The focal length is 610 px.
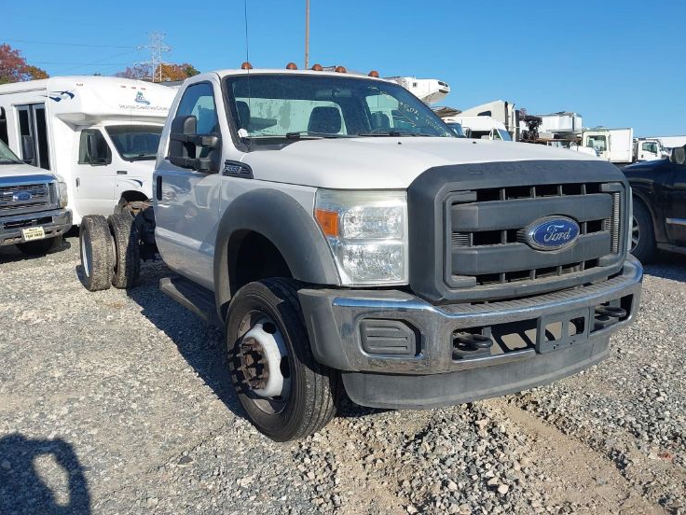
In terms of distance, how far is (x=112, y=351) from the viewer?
4835 mm

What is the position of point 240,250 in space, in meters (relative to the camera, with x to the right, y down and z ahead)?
(-0.64, -0.04, 3.78)

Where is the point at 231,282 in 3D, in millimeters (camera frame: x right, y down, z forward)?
(-687, 152, 3763)

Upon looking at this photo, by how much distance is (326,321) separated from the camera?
2.71 meters

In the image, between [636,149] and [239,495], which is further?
[636,149]

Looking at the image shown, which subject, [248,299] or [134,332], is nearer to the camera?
[248,299]

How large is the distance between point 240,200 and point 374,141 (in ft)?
2.82

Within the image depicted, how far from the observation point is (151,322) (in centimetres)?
557

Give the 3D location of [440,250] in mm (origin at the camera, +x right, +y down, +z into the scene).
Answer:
(422, -31, 2664)

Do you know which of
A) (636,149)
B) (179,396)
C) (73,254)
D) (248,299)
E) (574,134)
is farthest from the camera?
(636,149)

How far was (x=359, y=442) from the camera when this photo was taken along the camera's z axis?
3.38m

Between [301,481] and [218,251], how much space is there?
4.67ft

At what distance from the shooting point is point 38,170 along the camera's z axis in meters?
8.69

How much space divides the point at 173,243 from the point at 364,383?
2440 millimetres

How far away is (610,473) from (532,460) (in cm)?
37

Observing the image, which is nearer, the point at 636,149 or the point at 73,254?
the point at 73,254

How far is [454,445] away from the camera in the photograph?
3321 millimetres

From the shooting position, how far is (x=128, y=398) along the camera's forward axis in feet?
13.0

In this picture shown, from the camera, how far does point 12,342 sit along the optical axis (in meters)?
5.03

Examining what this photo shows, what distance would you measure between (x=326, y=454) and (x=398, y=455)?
0.38 meters

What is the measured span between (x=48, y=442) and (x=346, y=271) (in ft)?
6.63

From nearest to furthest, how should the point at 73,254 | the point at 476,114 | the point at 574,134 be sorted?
the point at 73,254
the point at 476,114
the point at 574,134

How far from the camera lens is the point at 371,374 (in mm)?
2882
